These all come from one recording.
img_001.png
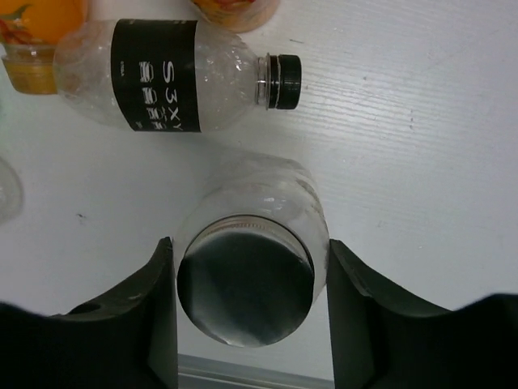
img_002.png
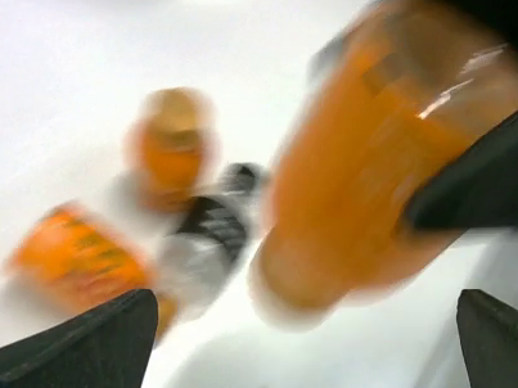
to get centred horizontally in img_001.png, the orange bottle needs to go right.
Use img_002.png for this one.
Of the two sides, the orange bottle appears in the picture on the left.
